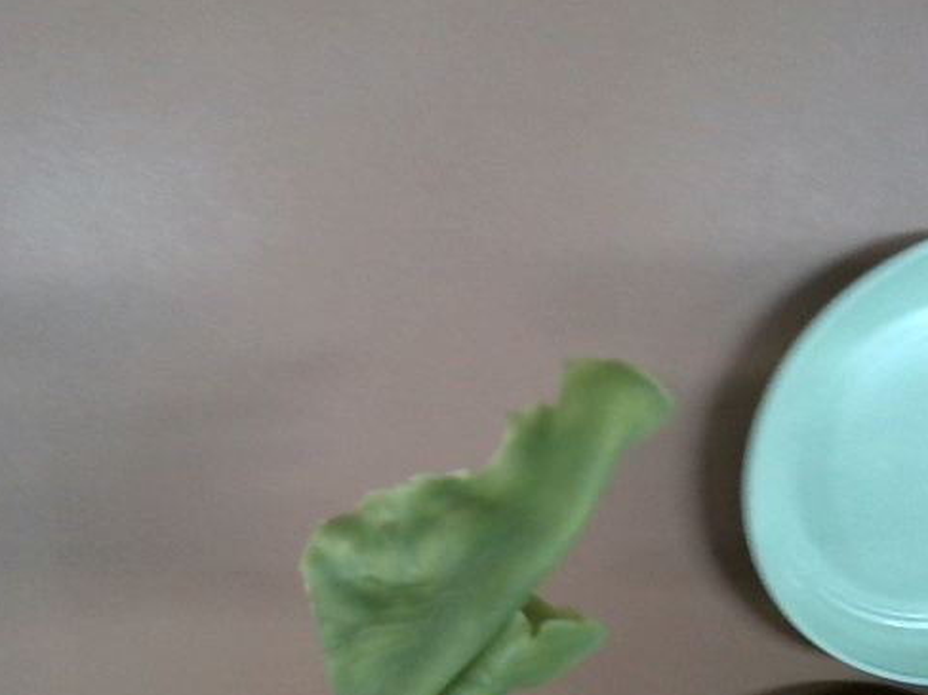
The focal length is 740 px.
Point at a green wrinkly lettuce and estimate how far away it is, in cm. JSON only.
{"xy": [422, 581], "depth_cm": 11.9}
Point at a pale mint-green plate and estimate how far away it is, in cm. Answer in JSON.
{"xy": [900, 473], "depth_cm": 31.6}
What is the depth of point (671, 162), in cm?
29.1
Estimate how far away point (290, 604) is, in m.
0.345
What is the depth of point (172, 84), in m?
0.286
